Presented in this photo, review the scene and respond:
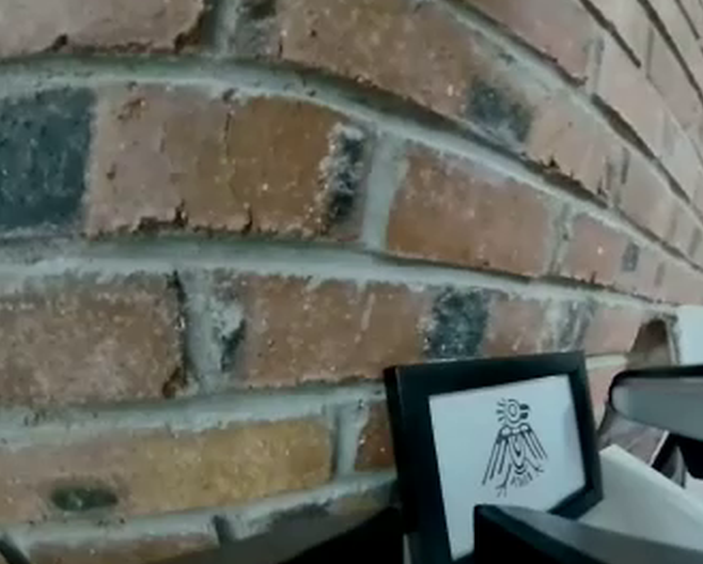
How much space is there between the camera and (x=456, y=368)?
0.480 ft

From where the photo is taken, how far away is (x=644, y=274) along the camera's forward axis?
0.732 ft

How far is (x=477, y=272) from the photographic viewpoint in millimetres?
154

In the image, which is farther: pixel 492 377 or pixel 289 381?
pixel 492 377

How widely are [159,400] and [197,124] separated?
0.097 meters

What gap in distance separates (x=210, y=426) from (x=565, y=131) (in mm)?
229

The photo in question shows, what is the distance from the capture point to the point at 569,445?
0.157 metres

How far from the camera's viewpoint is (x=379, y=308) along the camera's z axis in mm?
140

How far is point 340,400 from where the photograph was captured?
0.469 feet

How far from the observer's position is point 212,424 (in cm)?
12.4

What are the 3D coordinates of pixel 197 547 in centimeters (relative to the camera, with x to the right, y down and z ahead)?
(-8.8, 12.7, 12.9)

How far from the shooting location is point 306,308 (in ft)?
0.425

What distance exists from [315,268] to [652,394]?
7.45 inches

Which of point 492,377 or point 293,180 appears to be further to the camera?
point 492,377

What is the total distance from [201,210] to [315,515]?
157mm

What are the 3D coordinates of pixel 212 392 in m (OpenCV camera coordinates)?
(-0.056, 0.041, 0.123)

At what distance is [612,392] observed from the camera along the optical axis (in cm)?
14.9

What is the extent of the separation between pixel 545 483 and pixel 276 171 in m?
0.209

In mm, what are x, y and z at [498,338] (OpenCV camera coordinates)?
(84, 31, 169)

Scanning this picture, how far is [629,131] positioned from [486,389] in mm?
212

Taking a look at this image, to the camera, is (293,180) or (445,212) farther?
(445,212)
